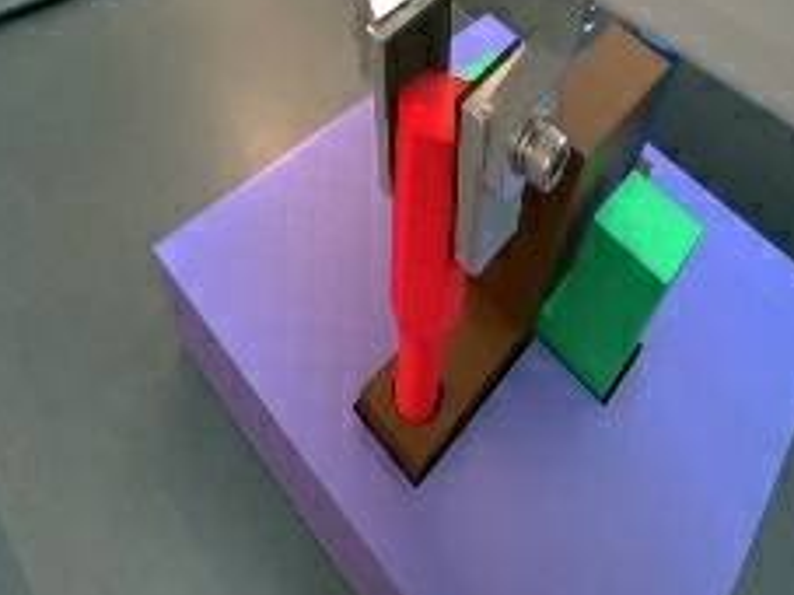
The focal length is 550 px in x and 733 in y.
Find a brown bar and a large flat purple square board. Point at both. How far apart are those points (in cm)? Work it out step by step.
Brown bar: at (505, 306), depth ≈ 22.0 cm
Large flat purple square board: at (313, 397), depth ≈ 20.6 cm
Gap across the image ≈ 7.9 cm
Depth gap = 22.0 - 20.6 = 1.4 cm
Straight-line distance = √(gap across the image² + depth gap²) = √(7.9² + 1.4²) = 8.0 cm
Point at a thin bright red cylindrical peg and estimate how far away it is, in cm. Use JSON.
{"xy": [428, 257], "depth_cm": 14.7}
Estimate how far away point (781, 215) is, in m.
0.334
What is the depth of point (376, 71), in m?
0.128
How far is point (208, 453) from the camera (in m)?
0.247
